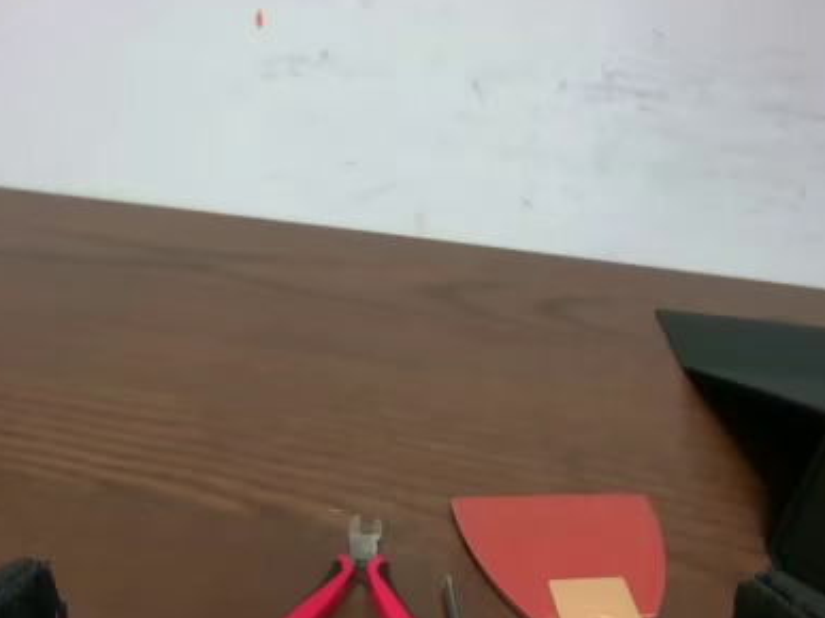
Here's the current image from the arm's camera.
Want the orange scraper at [570, 553] farther from the image centre? Push it from which side, right or left?
A. left B. right

A

If you were moving the orange scraper at [570, 553] instead, would you move it left or right, as the camera sees it, to put it dead centre?
A. left B. right

A

